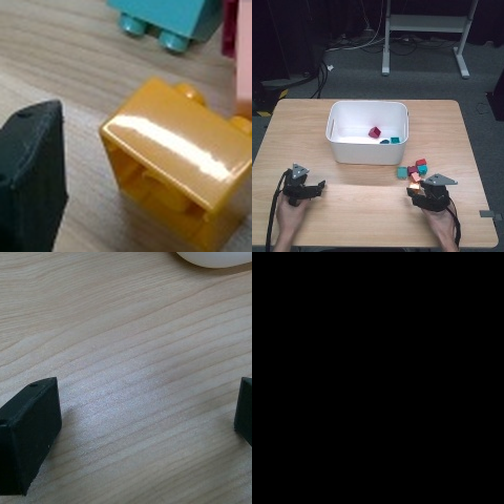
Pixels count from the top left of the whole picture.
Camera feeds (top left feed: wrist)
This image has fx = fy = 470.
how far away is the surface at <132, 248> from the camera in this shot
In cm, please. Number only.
12.0
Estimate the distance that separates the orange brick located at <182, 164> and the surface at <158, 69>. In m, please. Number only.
0.061
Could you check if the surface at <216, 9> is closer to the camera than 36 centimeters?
yes
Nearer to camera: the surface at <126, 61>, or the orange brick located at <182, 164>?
orange brick located at <182, 164>
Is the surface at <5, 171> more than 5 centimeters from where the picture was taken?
yes
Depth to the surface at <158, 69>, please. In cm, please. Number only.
15.0
